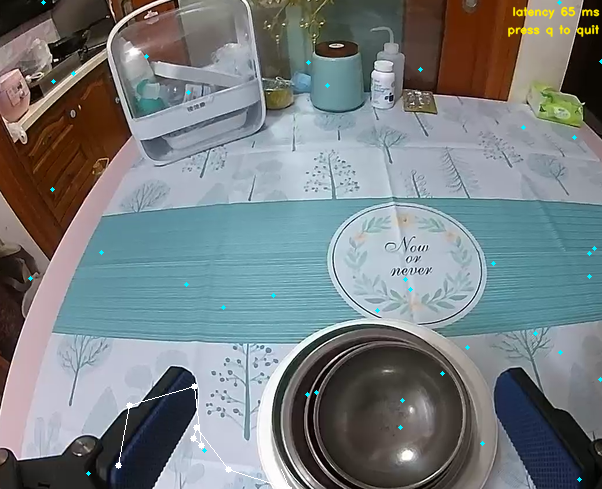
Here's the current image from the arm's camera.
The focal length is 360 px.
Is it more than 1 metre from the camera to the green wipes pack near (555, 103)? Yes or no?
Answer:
no
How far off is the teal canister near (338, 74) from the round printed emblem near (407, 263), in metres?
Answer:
0.420 metres
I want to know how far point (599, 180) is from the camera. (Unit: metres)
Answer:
0.514 metres
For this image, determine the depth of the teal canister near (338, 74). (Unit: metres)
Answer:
0.639 metres
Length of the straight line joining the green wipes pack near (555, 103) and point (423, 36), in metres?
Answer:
0.358 metres
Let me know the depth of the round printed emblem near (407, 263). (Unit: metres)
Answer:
0.427 metres
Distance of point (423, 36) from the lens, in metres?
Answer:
0.692 metres
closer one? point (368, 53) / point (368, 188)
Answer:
point (368, 188)
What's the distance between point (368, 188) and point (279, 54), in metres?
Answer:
0.465 metres
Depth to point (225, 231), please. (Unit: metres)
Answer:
0.496 metres
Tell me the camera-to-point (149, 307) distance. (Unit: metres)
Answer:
0.421 metres
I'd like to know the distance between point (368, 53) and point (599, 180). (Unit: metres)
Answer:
0.568 metres
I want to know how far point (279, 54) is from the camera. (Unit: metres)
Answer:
0.763 metres
